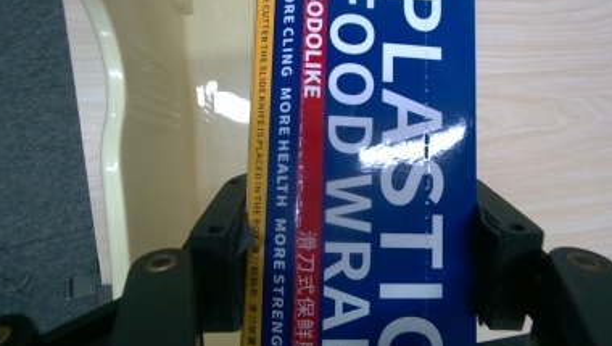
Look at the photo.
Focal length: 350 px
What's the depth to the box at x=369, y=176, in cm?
about 8.3 centimeters

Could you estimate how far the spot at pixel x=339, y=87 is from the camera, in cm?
about 8.4 centimeters

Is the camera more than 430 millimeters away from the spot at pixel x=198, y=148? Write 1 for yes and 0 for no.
0

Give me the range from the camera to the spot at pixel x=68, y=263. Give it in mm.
about 1009 millimeters

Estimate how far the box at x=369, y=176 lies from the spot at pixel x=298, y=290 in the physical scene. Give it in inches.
about 1.2 inches

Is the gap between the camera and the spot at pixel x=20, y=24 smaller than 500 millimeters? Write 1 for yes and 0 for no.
0

